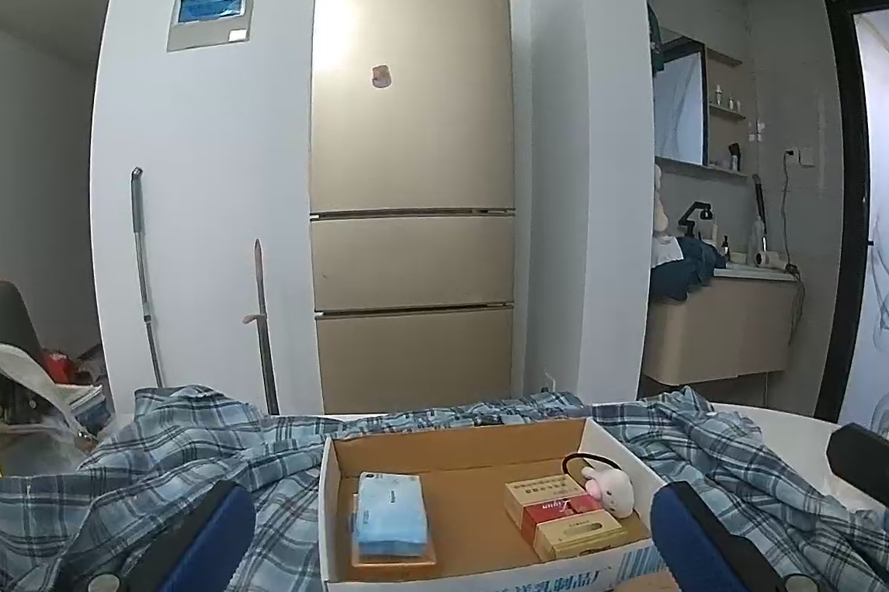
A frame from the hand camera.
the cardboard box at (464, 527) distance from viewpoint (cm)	33.6
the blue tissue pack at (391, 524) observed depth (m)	0.264
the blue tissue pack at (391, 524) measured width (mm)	43
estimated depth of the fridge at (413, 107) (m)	1.079
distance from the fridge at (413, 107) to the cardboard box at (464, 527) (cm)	104.5
